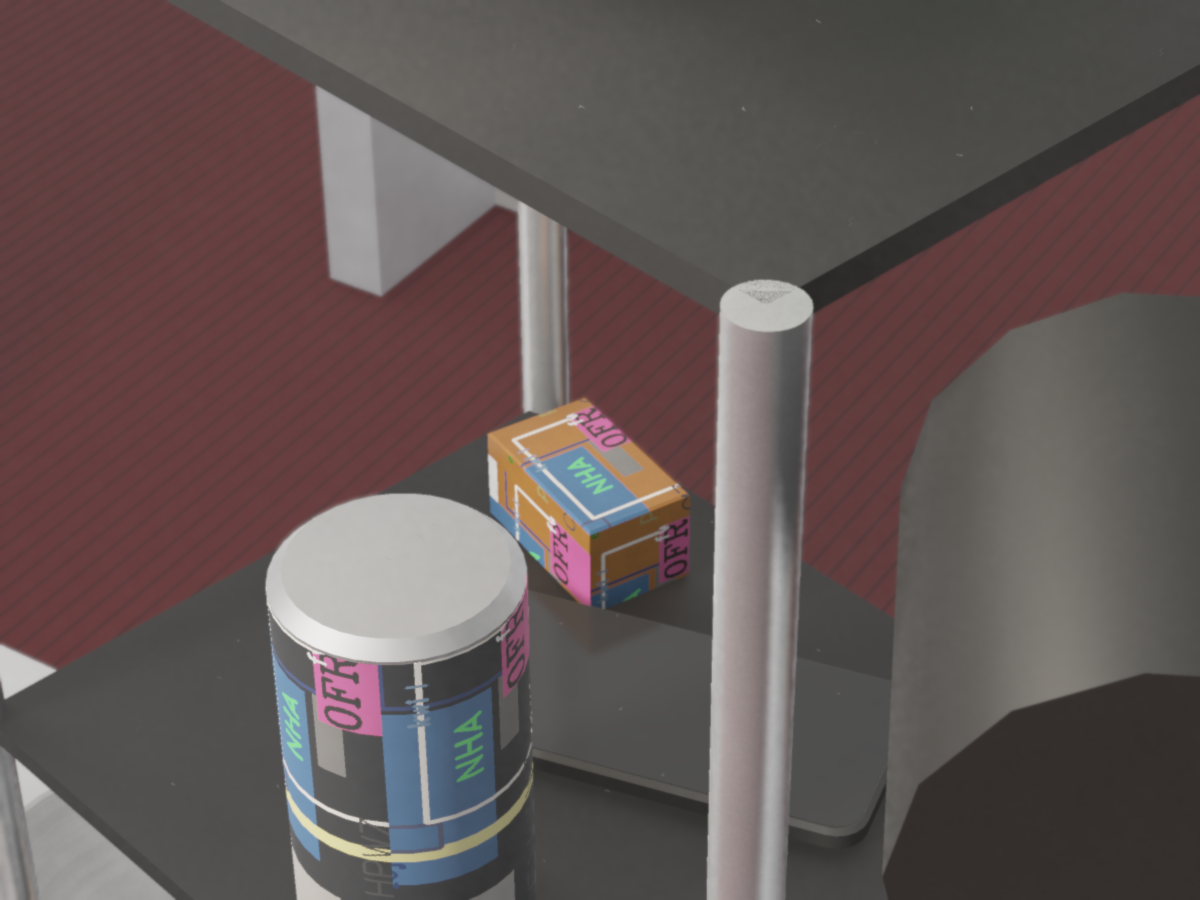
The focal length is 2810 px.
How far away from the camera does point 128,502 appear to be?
282.4 cm

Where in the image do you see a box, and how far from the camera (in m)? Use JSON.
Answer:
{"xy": [589, 504], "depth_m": 0.872}

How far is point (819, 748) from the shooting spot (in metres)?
0.820

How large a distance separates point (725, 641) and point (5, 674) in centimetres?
86.5

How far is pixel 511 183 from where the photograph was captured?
1.713ft

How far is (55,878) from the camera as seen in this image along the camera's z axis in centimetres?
120.4

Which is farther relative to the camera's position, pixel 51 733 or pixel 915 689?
pixel 51 733

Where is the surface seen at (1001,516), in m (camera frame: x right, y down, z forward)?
(0.064, 0.011, 0.451)

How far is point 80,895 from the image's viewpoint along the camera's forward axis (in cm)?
120.4

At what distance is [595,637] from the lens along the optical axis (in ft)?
2.821

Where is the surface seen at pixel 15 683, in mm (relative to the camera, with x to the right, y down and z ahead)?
(-275, 110, 1321)

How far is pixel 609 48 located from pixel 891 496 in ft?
7.518

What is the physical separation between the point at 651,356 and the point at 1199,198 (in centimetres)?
71.6

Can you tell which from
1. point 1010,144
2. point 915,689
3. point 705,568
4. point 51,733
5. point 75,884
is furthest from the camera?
point 75,884

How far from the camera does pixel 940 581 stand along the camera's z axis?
456 mm

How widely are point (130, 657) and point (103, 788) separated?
0.058m

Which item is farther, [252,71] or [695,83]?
[252,71]

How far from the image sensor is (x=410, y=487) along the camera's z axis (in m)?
0.934
